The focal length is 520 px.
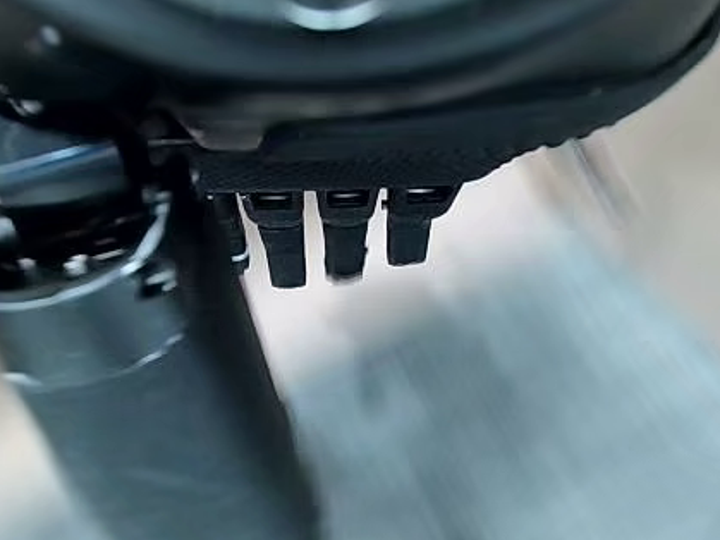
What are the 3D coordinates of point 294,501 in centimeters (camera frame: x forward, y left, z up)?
(8.4, 1.1, -3.9)

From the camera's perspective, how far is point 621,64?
0.06 metres

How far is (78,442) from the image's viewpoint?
2.34 inches

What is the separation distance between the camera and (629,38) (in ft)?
0.18

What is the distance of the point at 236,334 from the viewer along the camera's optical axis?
0.07m

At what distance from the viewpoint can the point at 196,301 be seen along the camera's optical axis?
61 mm

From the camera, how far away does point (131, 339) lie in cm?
5.7

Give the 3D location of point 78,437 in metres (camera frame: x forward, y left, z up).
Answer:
(0.059, 0.035, -0.021)

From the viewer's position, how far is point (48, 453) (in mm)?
59

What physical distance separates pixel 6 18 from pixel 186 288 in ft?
0.10

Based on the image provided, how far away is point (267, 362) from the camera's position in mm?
81

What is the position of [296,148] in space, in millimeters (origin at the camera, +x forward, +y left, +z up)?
(62, 7, 14)

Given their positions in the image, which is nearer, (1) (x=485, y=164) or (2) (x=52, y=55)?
(2) (x=52, y=55)

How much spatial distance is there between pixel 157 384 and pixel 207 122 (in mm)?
32

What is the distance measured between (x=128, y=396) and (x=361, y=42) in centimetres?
4.7

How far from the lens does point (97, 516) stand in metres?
0.07

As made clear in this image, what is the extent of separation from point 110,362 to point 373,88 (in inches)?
1.62
